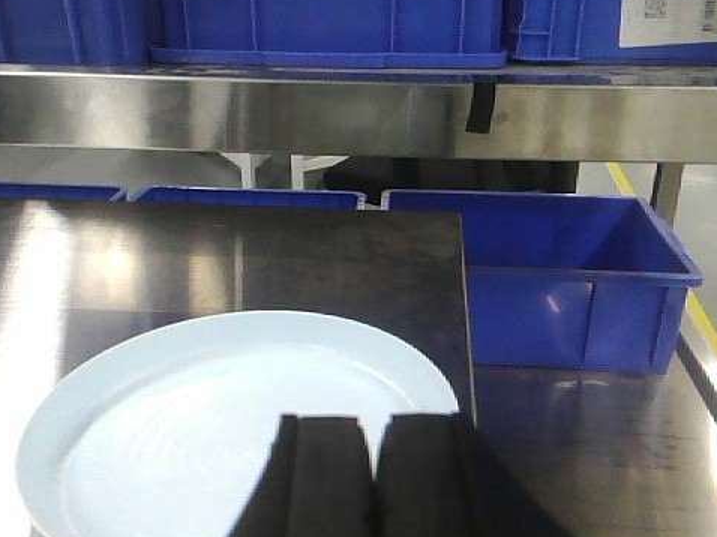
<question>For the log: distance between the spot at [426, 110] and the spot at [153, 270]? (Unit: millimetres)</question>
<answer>about 230mm</answer>
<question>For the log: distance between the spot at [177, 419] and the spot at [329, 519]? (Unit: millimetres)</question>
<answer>about 254mm</answer>
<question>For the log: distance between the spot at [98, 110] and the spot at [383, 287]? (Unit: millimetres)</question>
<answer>about 271mm</answer>
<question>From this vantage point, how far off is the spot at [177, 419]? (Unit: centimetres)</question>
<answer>about 32.9cm</answer>
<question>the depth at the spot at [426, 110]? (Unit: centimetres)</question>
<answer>about 55.1cm</answer>
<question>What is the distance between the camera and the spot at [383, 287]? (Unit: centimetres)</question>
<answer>about 45.6cm</answer>
